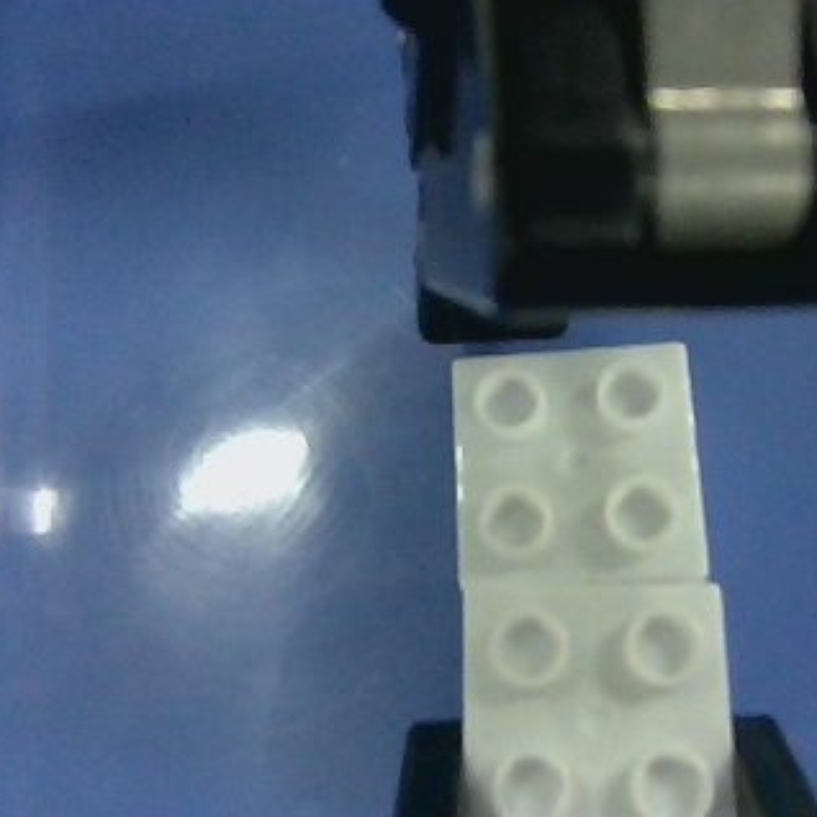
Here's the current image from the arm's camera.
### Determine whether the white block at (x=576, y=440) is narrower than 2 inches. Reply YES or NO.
YES

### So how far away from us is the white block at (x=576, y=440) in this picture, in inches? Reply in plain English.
The estimated depth of the white block at (x=576, y=440) from the camera is 6 inches.

